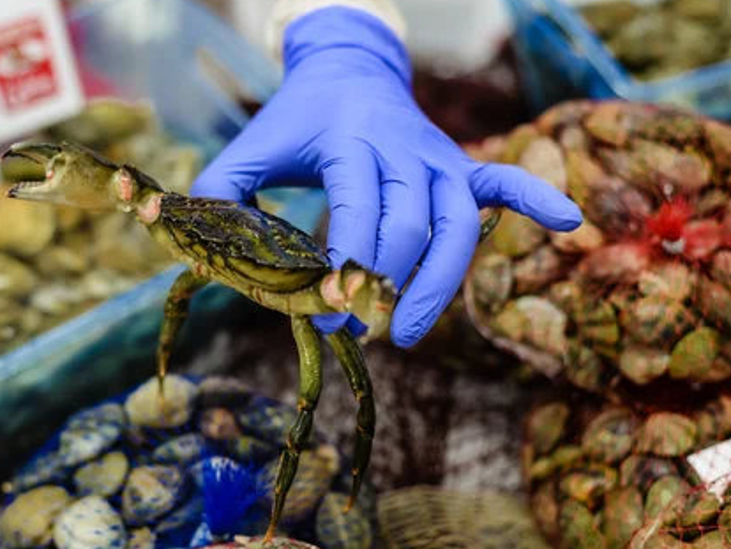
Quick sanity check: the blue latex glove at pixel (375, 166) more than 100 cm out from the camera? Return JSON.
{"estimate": false}
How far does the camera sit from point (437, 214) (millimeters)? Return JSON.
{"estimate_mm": 774}
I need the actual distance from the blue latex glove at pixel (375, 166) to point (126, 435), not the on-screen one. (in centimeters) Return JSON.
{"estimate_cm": 19.1}
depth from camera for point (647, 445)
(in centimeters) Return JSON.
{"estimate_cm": 79.8}
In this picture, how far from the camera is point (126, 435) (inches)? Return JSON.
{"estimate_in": 32.2}
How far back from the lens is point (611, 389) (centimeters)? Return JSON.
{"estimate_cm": 82.4}
